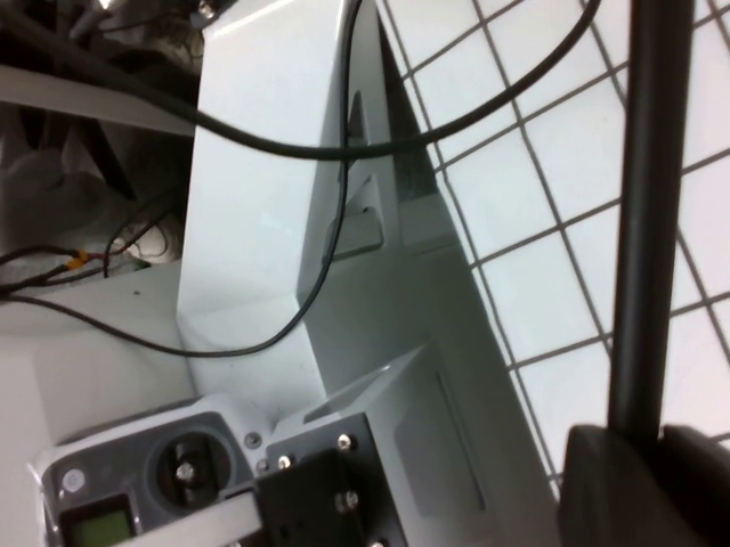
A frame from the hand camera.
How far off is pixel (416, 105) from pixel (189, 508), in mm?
261 mm.
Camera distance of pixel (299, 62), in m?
0.355 m.
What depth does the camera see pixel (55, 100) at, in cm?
77.3 cm.
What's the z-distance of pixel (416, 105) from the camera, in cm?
29.2 cm.
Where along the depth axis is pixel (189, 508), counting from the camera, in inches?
15.8 in.
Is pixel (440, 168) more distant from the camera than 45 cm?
No.
